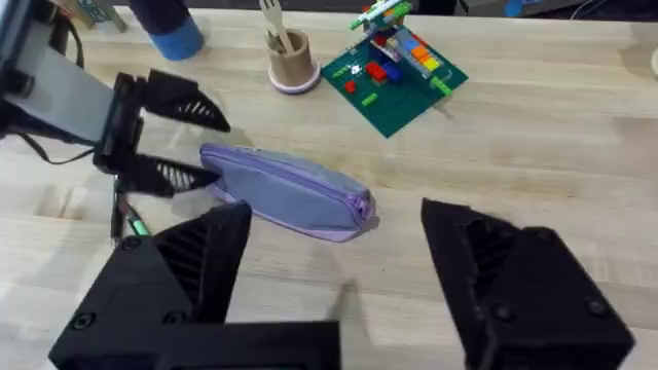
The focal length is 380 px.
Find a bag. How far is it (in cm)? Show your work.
Location: (298, 194)
Endpoints: (202, 162), (370, 218)
Span in pixels = √((370 - 202)² + (218 - 162)²) = 177 px
Real span ≈ 21.0 cm
Depth = focal length × real span / span in pixels = 380 × 21.0 / 177 = 45.1 cm
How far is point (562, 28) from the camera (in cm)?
58.2
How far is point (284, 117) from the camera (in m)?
0.557
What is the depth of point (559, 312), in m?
0.104
